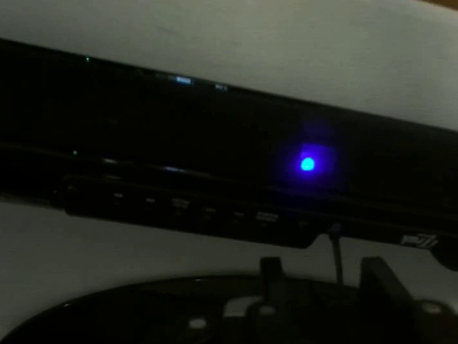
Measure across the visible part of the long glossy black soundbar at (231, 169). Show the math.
Physical span ≈ 7.1 cm
Edges: (219, 235), (247, 90)
Span in pixels = √((247 − 219)² + (235 − 90)²) = 148 px
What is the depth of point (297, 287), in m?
0.33
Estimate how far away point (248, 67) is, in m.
0.26
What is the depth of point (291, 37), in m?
0.26
